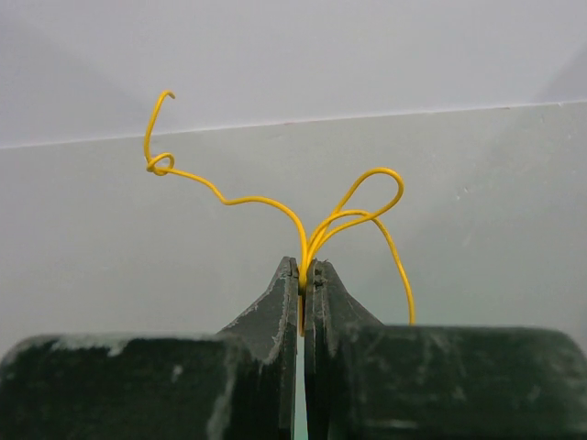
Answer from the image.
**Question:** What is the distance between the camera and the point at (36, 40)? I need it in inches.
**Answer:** 13.8 inches

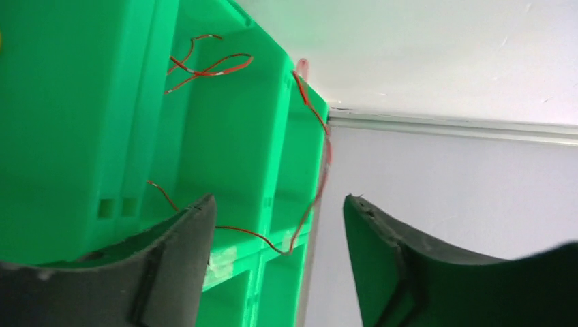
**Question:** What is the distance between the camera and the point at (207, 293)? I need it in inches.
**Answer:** 8.3 inches

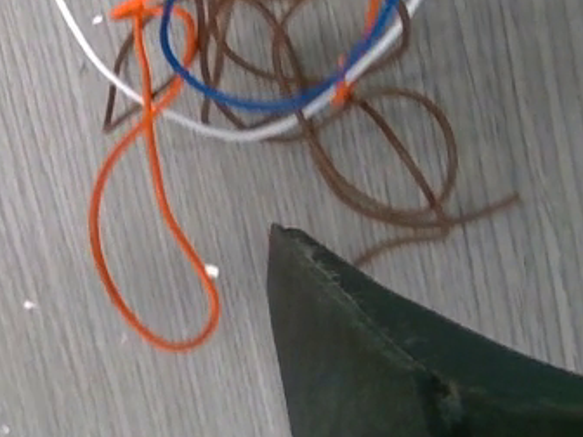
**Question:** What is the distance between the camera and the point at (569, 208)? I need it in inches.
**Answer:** 8.3 inches

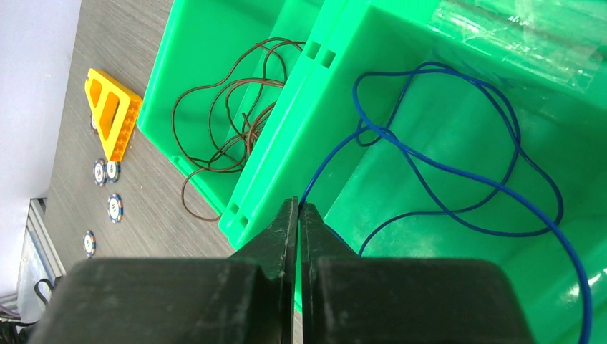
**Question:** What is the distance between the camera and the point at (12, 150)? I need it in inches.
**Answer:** 22.9 inches

